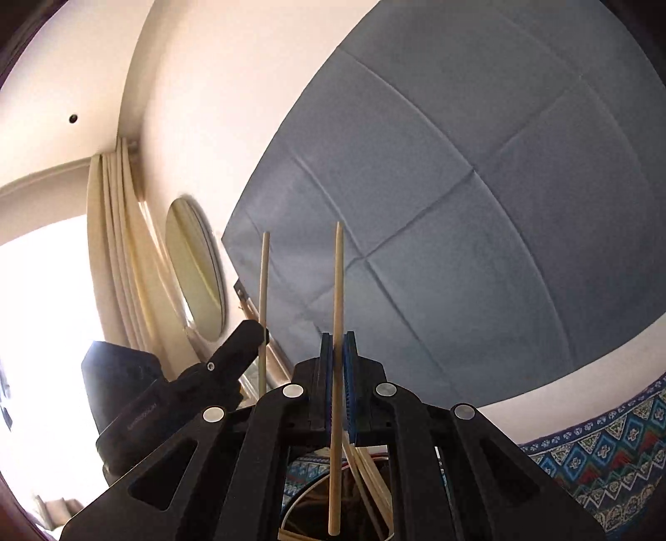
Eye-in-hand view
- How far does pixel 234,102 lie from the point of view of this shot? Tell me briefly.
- Relative to the camera, pixel 234,102 sits at a depth of 19.4 inches.
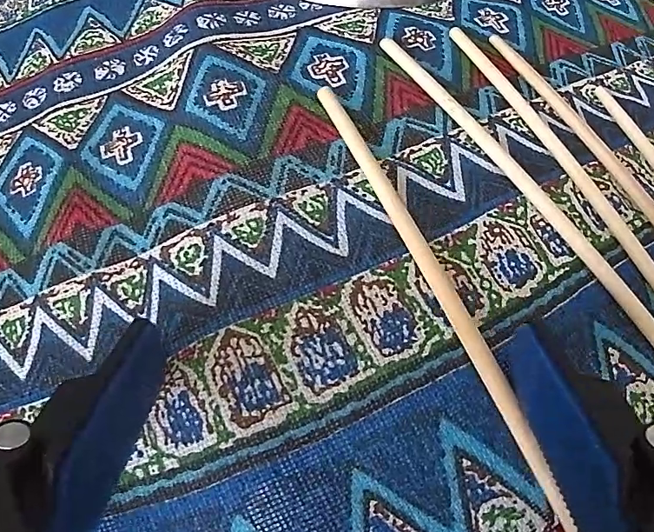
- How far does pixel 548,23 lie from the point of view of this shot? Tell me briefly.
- Relative to the camera, pixel 548,23 sits at a depth of 7.4 inches.
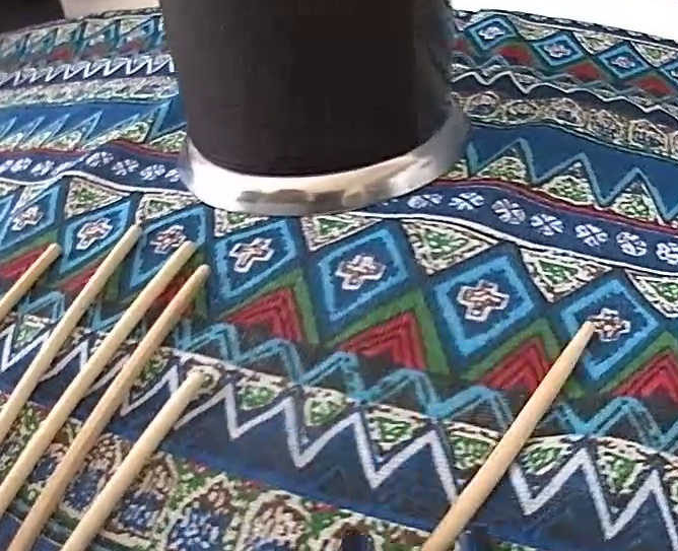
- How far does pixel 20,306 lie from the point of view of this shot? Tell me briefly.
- Relative to the camera, pixel 20,306 sits at a depth of 8.0 inches.
